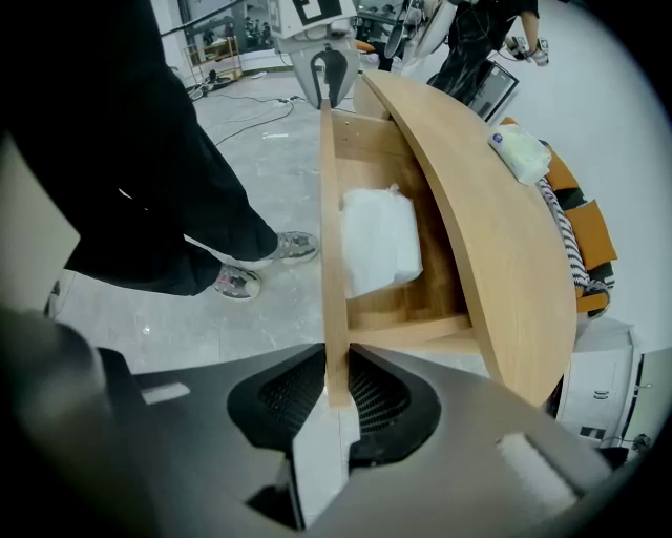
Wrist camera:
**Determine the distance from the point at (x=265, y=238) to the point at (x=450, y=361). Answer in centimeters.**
approx. 81.3 cm

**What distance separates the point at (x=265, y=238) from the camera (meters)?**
approx. 0.417 m

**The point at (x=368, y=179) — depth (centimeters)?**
approx. 22.3 cm

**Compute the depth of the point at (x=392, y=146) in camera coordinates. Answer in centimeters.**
approx. 24.2 cm

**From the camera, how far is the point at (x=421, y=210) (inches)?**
approx. 8.4 in

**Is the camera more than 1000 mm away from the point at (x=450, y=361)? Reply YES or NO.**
NO

